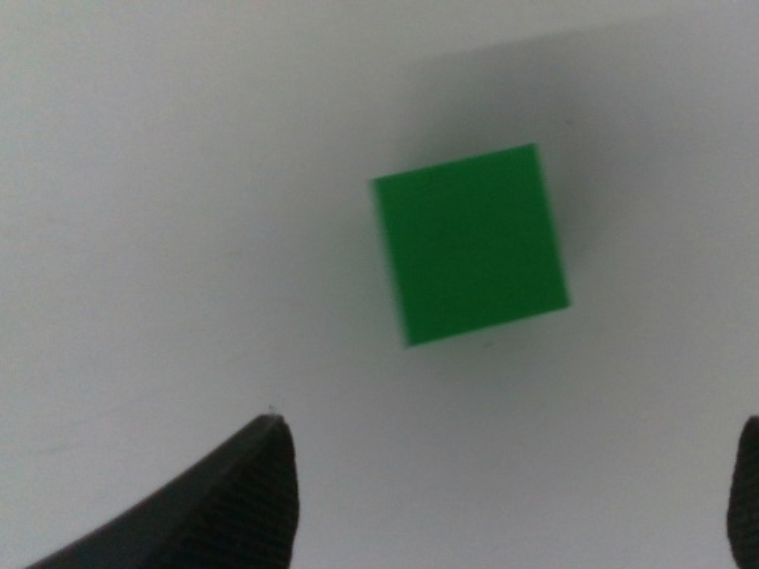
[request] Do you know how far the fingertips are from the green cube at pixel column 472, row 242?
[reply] ~9.6 cm.
